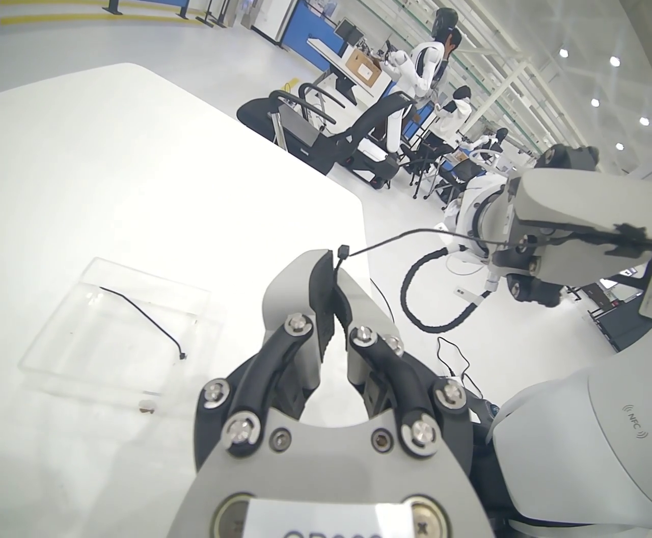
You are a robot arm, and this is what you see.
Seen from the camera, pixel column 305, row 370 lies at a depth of 9 centimeters.
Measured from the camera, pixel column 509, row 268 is 14 centimeters away.
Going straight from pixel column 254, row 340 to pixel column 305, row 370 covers 18 centimeters.
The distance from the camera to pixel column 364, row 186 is 267 centimeters.
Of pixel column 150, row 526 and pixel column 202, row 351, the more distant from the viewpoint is pixel column 202, row 351.
